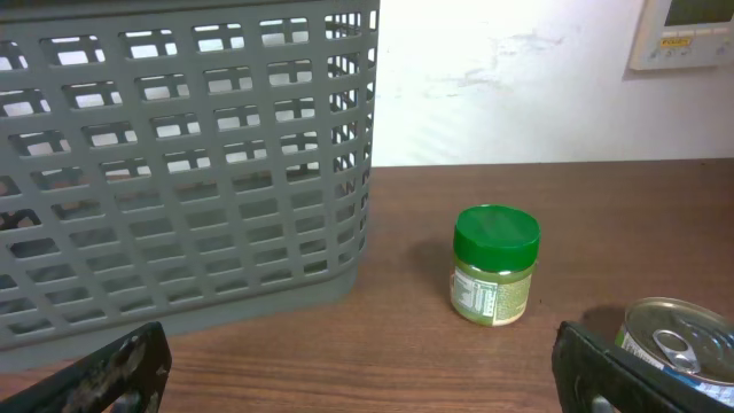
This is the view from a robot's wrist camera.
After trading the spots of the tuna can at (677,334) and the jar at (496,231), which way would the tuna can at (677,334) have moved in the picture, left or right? left
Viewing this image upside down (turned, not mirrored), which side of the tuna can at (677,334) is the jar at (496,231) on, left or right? right
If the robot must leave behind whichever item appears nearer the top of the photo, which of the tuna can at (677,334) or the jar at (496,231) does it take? the tuna can
